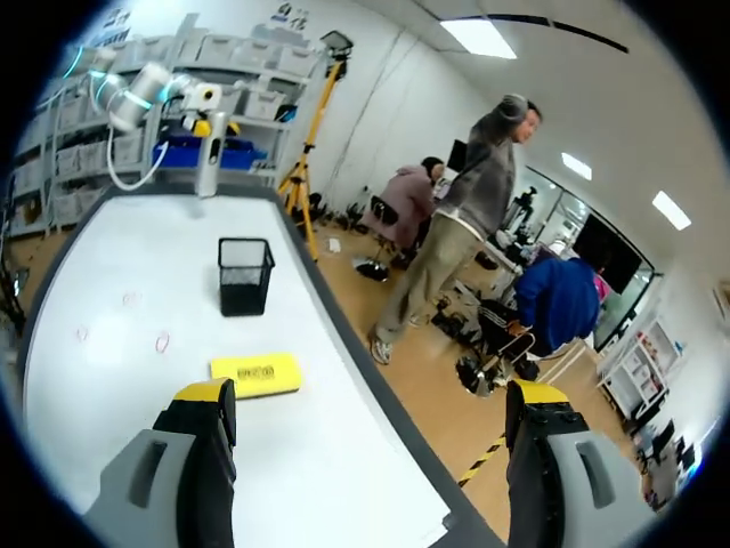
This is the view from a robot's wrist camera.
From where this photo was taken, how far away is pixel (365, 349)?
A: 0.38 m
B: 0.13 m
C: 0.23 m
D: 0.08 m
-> A
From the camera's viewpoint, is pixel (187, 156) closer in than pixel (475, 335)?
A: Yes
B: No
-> A
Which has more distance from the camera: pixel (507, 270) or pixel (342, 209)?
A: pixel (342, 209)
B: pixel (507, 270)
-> A
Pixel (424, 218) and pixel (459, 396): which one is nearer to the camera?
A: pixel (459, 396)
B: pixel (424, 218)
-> A
